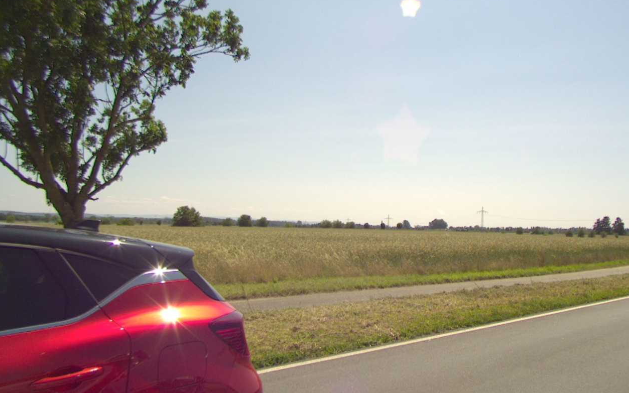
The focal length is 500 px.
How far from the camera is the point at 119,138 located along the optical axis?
1410cm

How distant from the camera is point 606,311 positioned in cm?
1020

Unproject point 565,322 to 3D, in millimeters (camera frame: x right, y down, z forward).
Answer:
(4618, 2221, 8792)

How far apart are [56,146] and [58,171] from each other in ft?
5.55

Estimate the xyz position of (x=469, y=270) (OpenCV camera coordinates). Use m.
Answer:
(7.10, 3.25, 22.22)

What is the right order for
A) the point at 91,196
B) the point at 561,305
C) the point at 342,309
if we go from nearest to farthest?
the point at 342,309 < the point at 561,305 < the point at 91,196

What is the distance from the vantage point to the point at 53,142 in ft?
38.6

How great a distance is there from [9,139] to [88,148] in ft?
5.81

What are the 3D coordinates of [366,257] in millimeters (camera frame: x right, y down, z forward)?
(2153, 2452, 20350)

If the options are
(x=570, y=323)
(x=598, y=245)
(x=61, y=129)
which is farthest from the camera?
(x=598, y=245)

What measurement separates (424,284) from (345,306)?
24.2 feet

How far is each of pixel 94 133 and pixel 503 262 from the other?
1930 centimetres

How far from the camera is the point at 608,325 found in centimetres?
837

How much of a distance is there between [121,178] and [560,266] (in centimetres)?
2348

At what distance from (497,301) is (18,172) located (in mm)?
11885

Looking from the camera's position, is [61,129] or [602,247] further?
[602,247]

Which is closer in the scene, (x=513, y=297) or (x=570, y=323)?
(x=570, y=323)

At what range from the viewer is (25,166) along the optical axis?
42.6 ft

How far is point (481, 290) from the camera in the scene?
568 inches

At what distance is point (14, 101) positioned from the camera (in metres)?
11.8

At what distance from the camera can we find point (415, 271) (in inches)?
815

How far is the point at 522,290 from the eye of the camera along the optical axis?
14.4 metres

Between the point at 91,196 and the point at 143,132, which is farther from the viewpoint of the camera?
the point at 143,132
